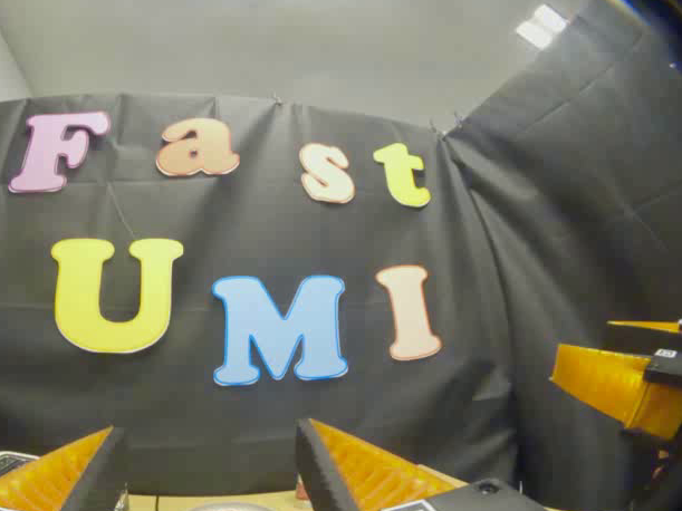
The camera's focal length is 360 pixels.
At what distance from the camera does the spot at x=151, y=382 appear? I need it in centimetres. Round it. Its depth is about 72 centimetres.
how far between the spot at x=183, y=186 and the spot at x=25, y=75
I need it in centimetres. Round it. Roughly 237 centimetres.
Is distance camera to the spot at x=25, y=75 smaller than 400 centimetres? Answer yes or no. yes
